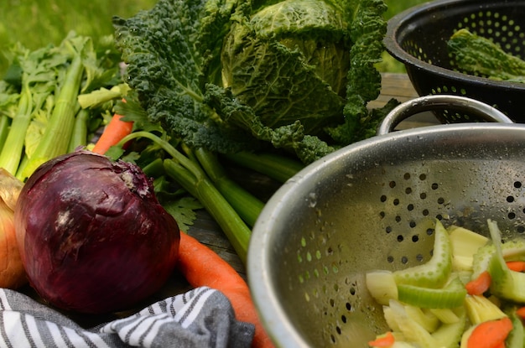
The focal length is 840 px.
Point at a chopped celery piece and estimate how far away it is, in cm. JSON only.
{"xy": [434, 295], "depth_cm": 45.6}
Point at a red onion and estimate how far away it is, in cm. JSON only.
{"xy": [94, 234], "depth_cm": 51.3}
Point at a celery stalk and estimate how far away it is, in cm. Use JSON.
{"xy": [58, 121], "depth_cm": 74.5}
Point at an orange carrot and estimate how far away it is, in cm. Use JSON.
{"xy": [112, 133], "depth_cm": 72.8}
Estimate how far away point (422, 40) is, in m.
0.708
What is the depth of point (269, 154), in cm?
65.9
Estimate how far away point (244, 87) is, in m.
0.635
